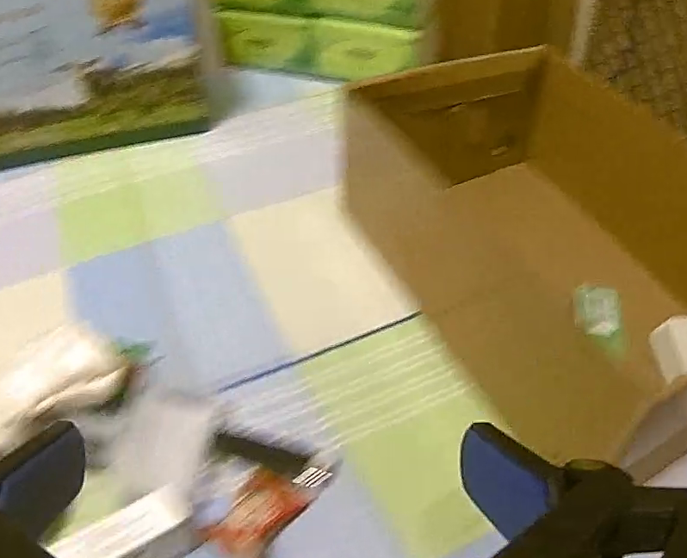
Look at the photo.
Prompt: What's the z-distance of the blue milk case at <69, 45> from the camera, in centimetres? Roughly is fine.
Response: Its depth is about 57 centimetres.

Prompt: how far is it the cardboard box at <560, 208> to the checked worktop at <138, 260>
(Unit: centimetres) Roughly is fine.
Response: roughly 39 centimetres

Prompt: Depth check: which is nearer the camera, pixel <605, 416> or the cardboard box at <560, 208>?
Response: I'd say pixel <605, 416>.

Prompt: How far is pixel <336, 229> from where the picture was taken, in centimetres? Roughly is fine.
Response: About 57 centimetres from the camera.

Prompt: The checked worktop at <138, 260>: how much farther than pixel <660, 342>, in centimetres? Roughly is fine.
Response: It's 8 centimetres farther away.

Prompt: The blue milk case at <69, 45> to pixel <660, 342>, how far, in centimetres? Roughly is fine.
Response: It's about 59 centimetres.

